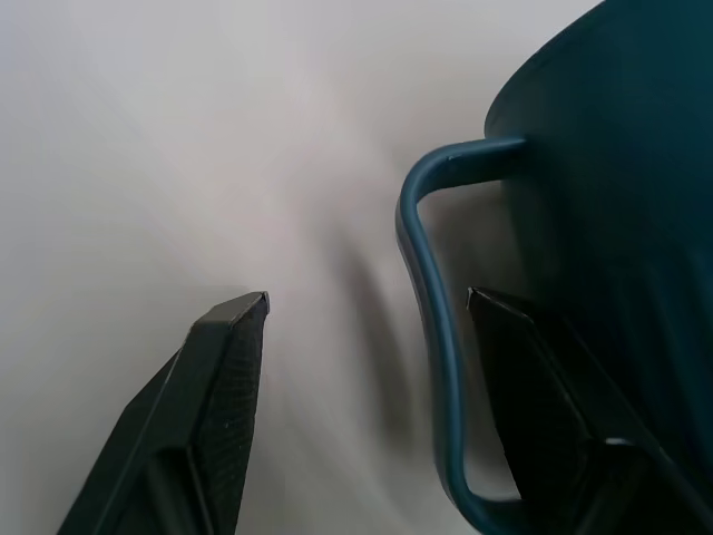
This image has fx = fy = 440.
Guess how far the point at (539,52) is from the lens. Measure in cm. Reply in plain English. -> Roughly 7.9 cm.
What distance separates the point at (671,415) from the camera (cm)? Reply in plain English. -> That's 6.0 cm.
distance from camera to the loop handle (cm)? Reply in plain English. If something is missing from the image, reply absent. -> About 7.8 cm from the camera.
